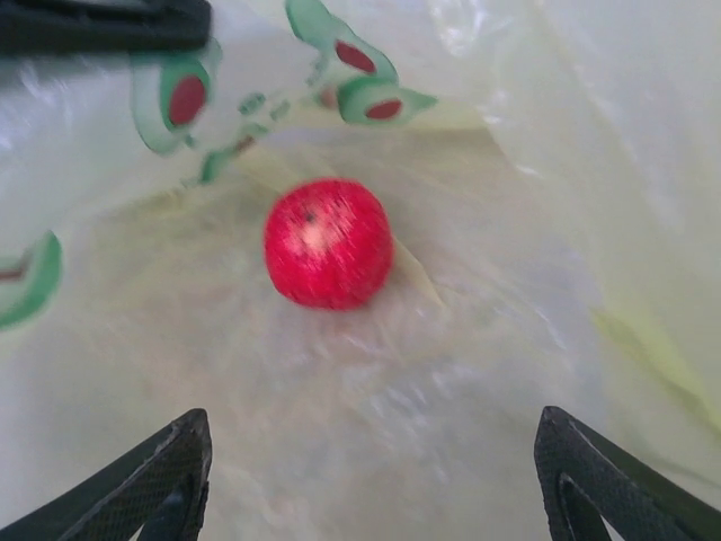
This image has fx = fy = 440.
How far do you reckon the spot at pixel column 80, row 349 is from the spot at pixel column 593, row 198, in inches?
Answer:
12.1 inches
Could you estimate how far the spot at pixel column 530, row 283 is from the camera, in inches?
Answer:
8.9 inches
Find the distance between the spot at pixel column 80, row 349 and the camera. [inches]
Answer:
9.9 inches
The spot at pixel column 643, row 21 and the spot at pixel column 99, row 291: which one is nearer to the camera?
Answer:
the spot at pixel column 99, row 291
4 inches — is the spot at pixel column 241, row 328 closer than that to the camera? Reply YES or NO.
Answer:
NO
